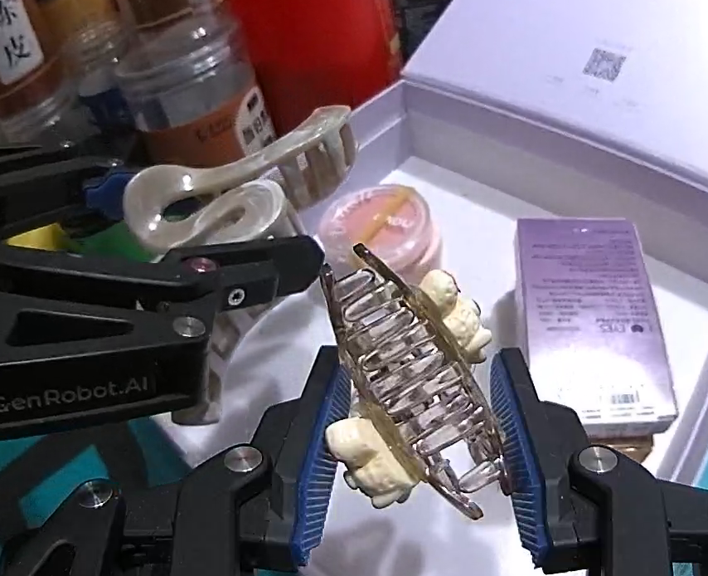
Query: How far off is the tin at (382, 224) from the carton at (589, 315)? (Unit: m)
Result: approx. 0.108 m
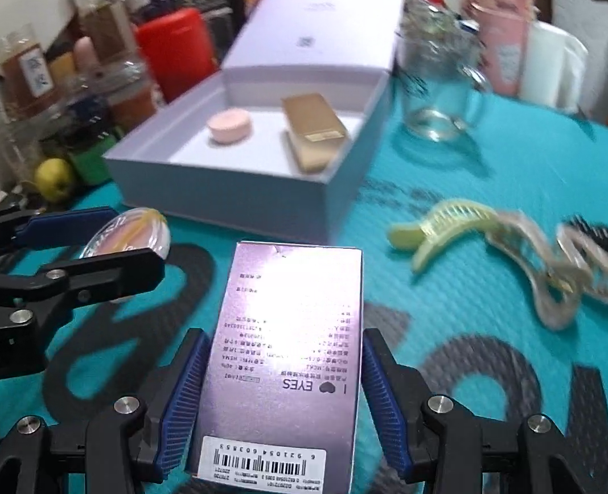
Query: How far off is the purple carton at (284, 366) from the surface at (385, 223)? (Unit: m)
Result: approx. 0.180 m
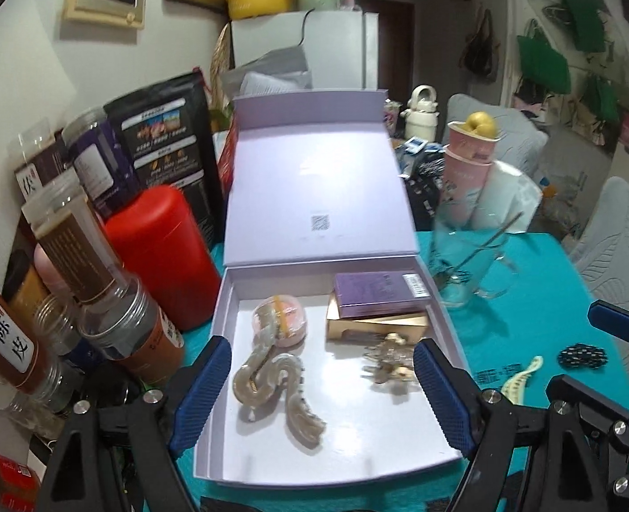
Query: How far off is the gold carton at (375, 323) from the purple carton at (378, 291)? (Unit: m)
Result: approx. 0.030 m
